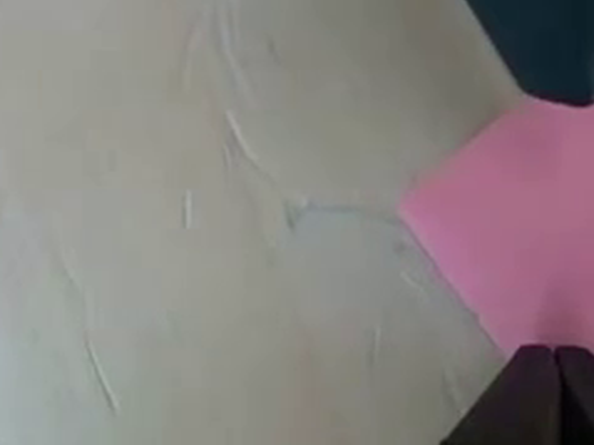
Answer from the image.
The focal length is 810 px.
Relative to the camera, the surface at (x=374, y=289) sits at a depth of 4.3 inches.
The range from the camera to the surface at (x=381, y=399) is 4.3 inches.
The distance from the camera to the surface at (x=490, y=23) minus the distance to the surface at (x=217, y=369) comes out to -1.2 inches.
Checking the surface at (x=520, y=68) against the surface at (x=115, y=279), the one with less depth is the surface at (x=520, y=68).
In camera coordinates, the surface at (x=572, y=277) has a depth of 3.9 inches.
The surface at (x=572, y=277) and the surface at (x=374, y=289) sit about 1.1 inches from each other.
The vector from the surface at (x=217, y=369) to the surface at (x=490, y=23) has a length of 2.3 inches.
